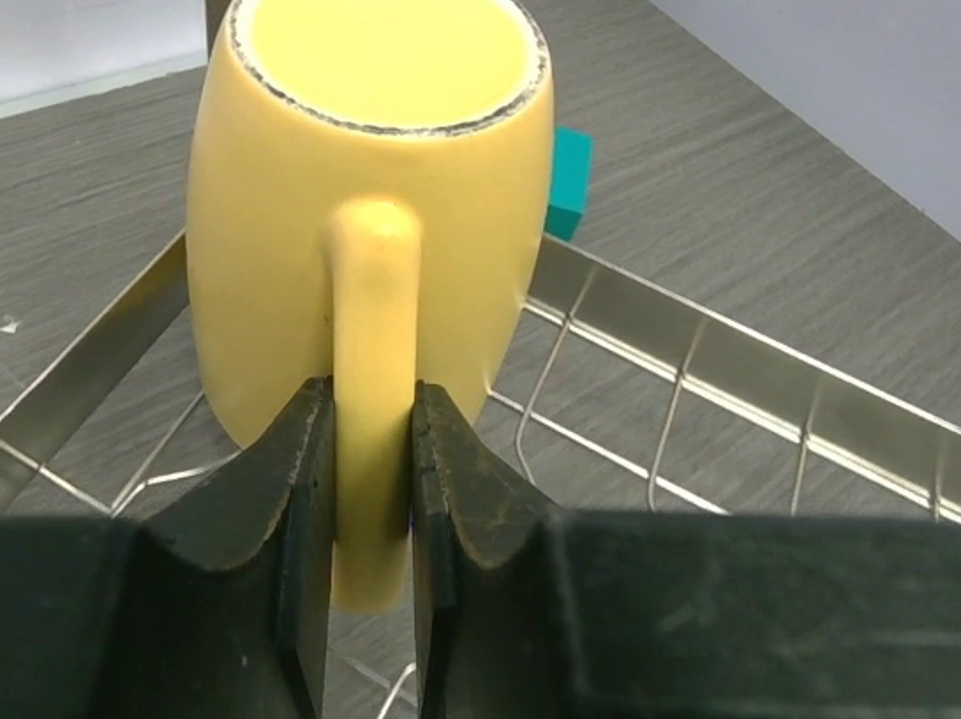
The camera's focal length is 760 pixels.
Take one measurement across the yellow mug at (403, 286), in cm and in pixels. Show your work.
Actual size ≈ 7.1 cm
Endpoints: (187, 250), (521, 306)
Size in the image = √((521 − 187)² + (306 − 250)²) = 339 px
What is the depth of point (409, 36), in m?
0.14
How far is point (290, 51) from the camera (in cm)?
13.0
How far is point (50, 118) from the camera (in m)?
0.33
